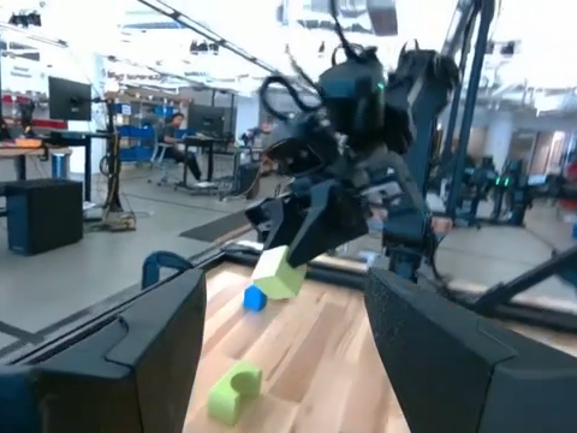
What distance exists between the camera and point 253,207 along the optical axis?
42.1cm

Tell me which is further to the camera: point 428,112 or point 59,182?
point 59,182

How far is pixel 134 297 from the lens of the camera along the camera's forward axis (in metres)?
0.589

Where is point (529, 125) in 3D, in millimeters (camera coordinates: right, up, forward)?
(2708, 1025, 4617)

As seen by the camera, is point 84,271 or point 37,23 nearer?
point 84,271

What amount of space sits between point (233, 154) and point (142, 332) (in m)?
5.722

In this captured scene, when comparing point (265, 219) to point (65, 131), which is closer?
point (265, 219)

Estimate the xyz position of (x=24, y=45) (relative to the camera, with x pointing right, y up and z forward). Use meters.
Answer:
(-3.116, 2.026, 4.323)

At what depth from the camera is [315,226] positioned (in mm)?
332

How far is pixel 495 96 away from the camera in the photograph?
466.5cm

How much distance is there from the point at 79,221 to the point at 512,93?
4.880 m

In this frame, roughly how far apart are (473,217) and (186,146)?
4.542 meters

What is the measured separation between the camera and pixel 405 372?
0.288ft

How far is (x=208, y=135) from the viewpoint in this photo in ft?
18.402

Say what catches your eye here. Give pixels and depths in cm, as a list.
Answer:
- green arch (232,391): 37.7 cm

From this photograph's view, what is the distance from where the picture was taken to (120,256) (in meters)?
3.394

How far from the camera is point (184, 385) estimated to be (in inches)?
3.21

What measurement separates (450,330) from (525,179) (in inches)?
68.96
